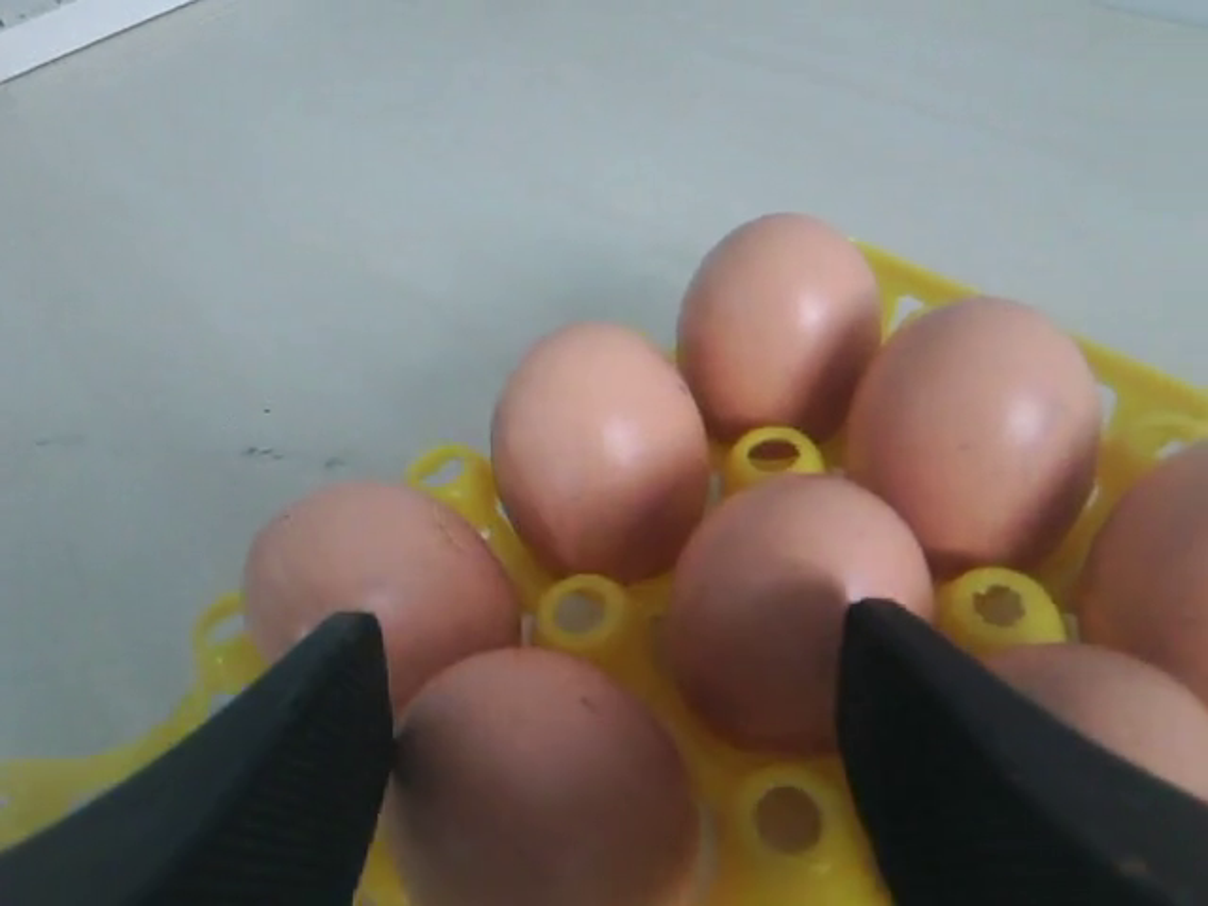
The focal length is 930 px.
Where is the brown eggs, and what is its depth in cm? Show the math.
Position in the image: (595, 444)
Edge pixels: (491, 452), (706, 452)
Apparent size = 706 - 491 = 215 px
Actual size: about 4.1 cm
Distance = focal length * actual size / apparent size = 930 * 4.1 / 215 = 17.7 cm
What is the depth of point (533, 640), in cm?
16.3
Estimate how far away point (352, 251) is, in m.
0.35
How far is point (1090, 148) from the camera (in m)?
0.31
